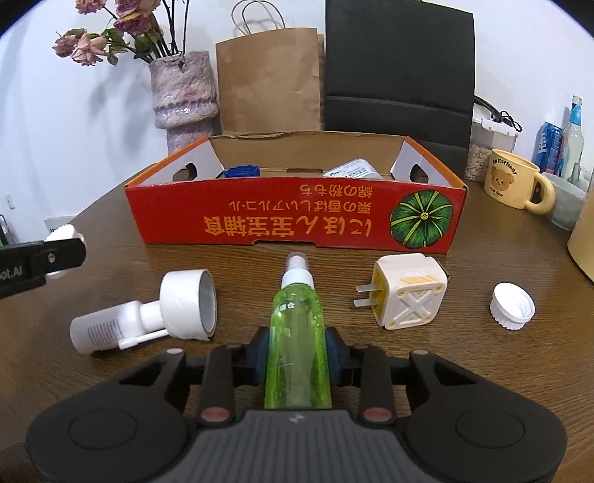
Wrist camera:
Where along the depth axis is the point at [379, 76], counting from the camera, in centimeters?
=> 35.0
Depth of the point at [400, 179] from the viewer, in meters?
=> 0.377
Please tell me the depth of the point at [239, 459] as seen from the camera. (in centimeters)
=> 4.2
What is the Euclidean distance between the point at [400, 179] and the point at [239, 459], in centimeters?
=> 40.9
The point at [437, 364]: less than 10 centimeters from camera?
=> yes
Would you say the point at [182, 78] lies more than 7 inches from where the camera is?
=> yes
